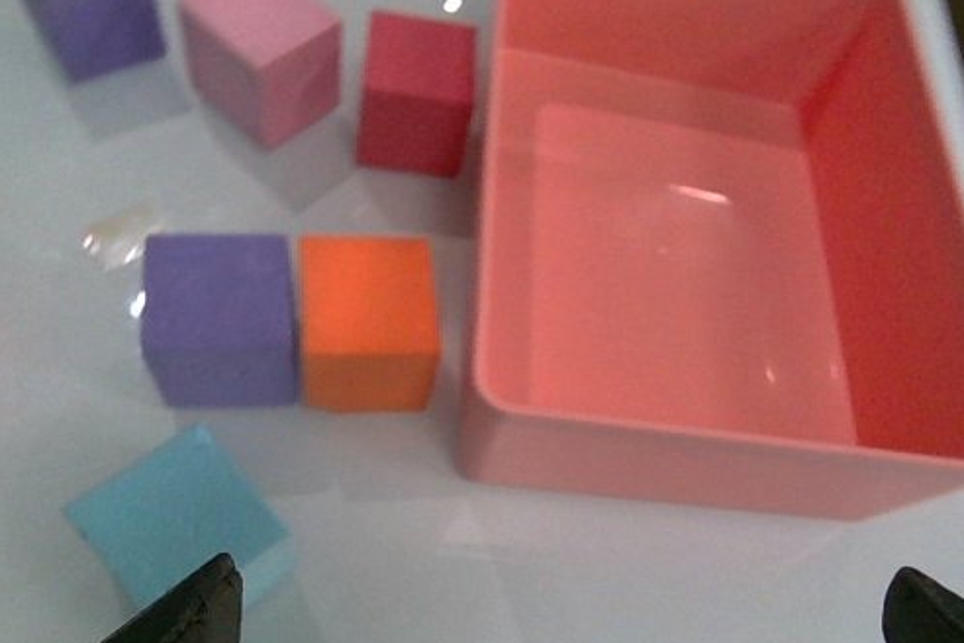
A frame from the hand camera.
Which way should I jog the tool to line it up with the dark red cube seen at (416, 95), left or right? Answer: Left!
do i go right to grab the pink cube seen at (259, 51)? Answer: no
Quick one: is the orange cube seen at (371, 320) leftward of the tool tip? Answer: yes
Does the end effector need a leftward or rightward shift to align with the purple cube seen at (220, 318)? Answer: Left for the purple cube seen at (220, 318).
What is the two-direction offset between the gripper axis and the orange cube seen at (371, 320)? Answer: It's 6.2 centimetres left and 5.9 centimetres down.
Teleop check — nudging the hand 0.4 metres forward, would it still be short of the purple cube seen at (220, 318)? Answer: no
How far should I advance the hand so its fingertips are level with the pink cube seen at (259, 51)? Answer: Still 34.5 centimetres.
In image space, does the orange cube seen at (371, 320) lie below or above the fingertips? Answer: In the image, the orange cube seen at (371, 320) is above the fingertips.
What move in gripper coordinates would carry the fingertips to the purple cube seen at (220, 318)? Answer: It's 11.8 centimetres left, 5.1 centimetres down and 20.9 centimetres forward.
